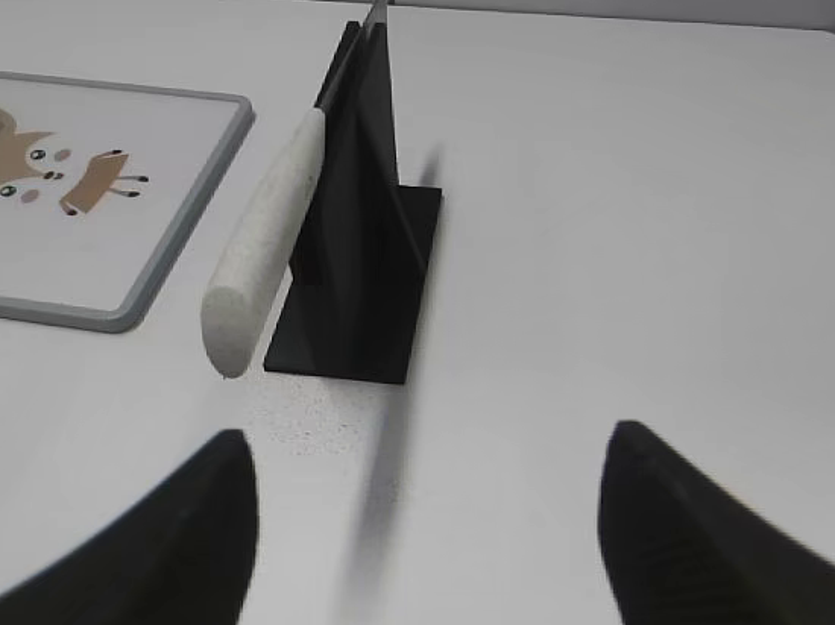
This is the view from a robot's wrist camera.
| the black knife stand at pixel x=362, y=258 distance from lens | 0.40 metres |
| width (the knife handle) | 0.02 metres |
| depth at the knife handle | 0.25 metres |
